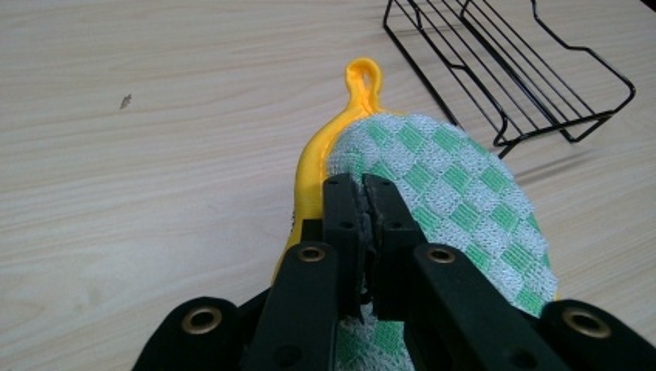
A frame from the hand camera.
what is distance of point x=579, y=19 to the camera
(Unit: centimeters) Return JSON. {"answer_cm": 43.4}
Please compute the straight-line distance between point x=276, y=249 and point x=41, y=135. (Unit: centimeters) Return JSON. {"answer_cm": 18.6}
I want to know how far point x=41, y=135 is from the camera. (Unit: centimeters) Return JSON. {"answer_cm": 23.5}
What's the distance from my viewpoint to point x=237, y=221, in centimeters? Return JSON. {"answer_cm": 22.3}
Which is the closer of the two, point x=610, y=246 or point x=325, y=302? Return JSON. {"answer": "point x=325, y=302"}
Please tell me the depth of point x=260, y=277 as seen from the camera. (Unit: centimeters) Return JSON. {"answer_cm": 20.7}
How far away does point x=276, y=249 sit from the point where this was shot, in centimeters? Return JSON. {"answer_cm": 21.7}
